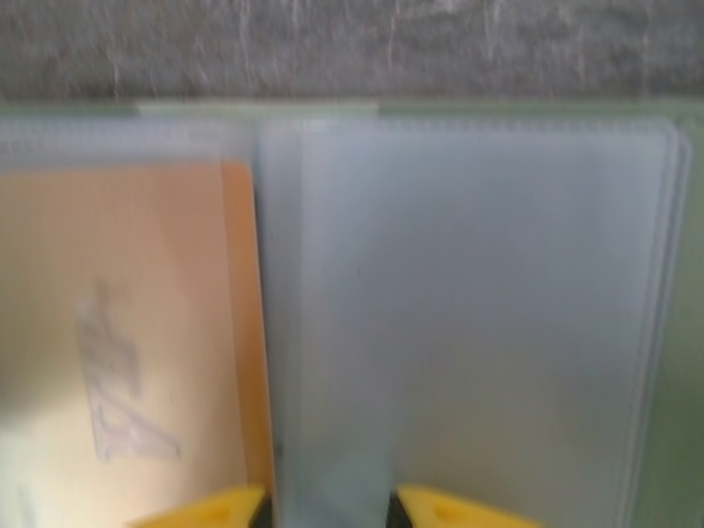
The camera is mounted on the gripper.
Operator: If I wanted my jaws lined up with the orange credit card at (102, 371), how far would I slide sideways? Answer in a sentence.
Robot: The left-right offset of the orange credit card at (102, 371) with respect to the end effector is 4.1 cm to the left.
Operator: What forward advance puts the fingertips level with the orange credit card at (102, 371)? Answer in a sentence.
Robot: Projected onto the approach axis, the distance from the fingertips to the orange credit card at (102, 371) comes to 0.9 cm.
